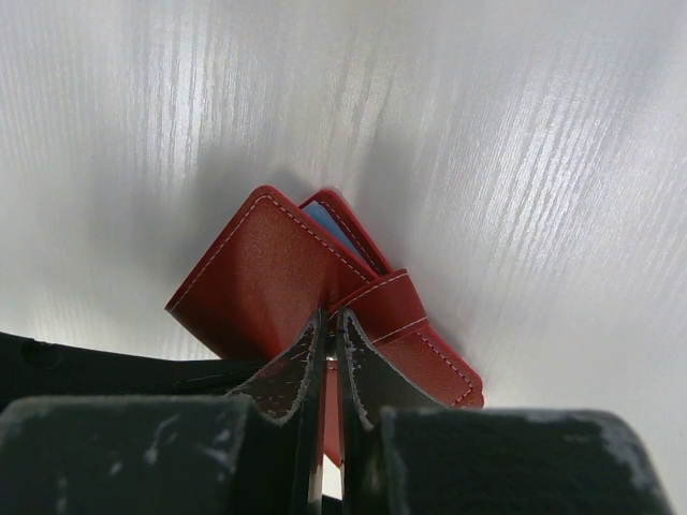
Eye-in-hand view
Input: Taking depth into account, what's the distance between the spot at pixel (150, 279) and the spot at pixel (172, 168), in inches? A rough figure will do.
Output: 2 in.
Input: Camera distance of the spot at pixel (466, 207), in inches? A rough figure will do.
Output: 5 in.
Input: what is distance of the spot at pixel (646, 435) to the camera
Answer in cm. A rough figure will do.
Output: 16 cm.
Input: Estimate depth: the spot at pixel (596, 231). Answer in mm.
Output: 130 mm.
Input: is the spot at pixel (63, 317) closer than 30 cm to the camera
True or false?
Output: True.
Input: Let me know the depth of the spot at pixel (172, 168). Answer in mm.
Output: 148 mm.
